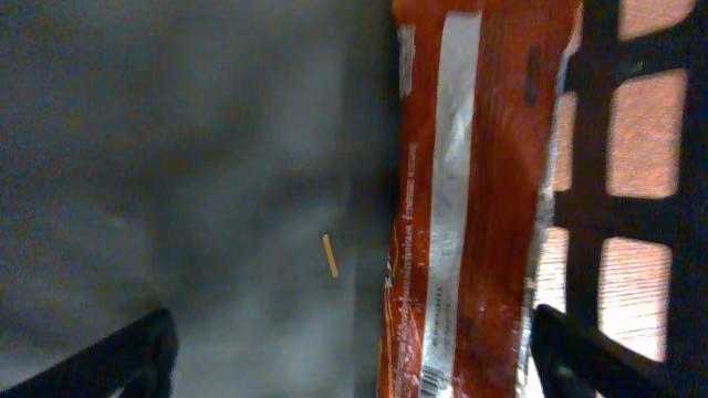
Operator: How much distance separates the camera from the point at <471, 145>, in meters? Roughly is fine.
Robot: about 0.09 meters
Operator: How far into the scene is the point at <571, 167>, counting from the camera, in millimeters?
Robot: about 90 millimeters
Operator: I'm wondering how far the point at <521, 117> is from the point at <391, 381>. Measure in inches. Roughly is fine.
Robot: about 3 inches
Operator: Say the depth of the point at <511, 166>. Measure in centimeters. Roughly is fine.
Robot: about 9 centimeters
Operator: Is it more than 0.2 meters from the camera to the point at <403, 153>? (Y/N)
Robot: N
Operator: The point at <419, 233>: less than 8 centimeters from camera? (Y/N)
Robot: N
